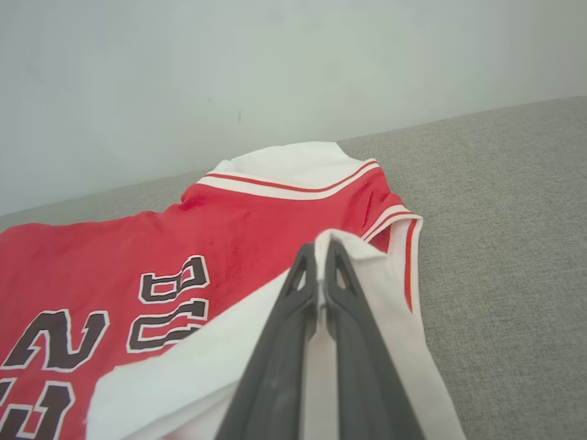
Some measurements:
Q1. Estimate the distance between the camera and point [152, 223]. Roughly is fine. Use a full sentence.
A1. As far as I can tell, point [152, 223] is 29 cm from the camera.

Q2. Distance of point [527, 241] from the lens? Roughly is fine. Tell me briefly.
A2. Point [527, 241] has a depth from the camera of 16 cm.

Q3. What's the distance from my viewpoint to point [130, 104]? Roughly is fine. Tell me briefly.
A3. Looking through the camera, point [130, 104] is about 51 cm away.

